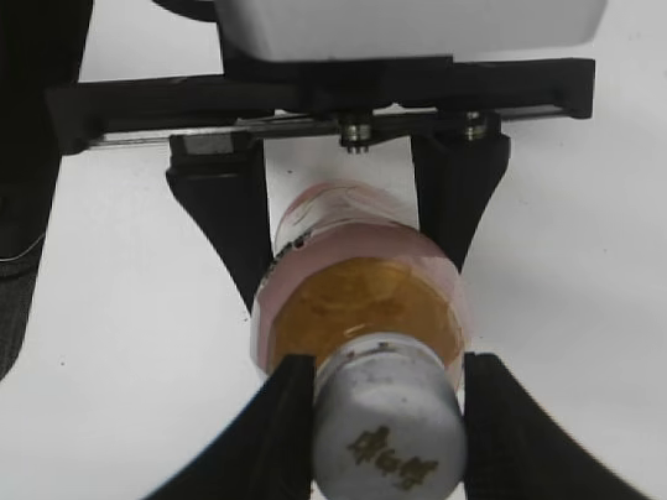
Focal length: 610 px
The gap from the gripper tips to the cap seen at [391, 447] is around 1.8cm.
